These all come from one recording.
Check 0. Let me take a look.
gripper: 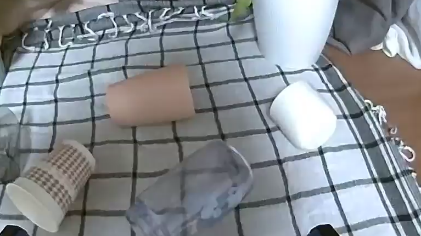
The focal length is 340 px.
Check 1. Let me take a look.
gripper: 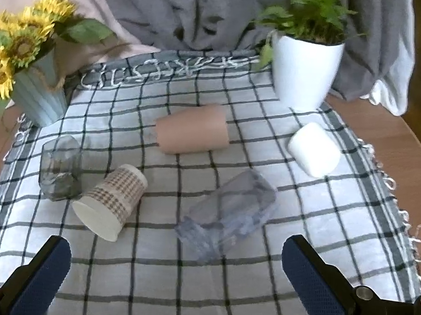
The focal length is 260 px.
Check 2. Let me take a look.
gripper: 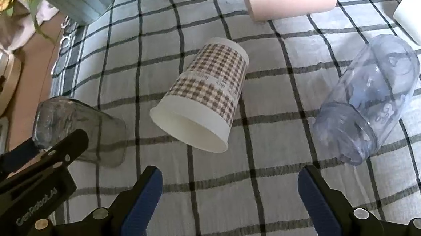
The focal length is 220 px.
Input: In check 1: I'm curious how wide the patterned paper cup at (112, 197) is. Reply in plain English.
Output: Something like 6.0 cm.
